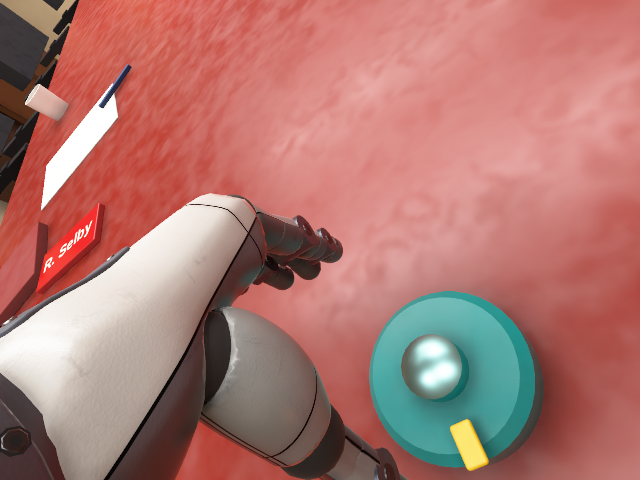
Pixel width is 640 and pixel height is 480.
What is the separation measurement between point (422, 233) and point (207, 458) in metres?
0.27

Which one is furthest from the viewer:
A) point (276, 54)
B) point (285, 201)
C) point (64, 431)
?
point (276, 54)

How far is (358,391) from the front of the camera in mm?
296

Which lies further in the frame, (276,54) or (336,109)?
(276,54)

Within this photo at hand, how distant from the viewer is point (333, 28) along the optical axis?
526 mm

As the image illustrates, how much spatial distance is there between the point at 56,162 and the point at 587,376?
48.29 inches

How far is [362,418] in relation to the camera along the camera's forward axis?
0.938 ft

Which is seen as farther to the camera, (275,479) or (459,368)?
(275,479)

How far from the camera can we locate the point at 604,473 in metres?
0.20

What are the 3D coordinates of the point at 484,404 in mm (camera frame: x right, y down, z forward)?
(87, 87, 218)

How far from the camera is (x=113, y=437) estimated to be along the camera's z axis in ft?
0.22

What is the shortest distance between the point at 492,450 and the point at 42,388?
214mm

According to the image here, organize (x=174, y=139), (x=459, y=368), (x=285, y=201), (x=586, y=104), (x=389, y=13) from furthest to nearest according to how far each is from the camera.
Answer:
(x=174, y=139), (x=389, y=13), (x=285, y=201), (x=586, y=104), (x=459, y=368)

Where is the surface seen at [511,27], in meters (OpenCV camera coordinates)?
(0.163, -0.181, 0.351)

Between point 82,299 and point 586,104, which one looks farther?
point 586,104

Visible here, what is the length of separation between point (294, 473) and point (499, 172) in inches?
10.19

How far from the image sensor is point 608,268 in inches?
9.24

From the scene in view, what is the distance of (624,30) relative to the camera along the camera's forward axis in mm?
289

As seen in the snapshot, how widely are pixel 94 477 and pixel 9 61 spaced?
8.830 feet

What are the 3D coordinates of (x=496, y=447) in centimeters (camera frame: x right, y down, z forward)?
(9.0, 10.6, 21.0)

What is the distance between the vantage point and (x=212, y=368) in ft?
0.30

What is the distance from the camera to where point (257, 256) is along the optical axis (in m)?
0.13

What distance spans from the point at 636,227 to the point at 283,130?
0.37m
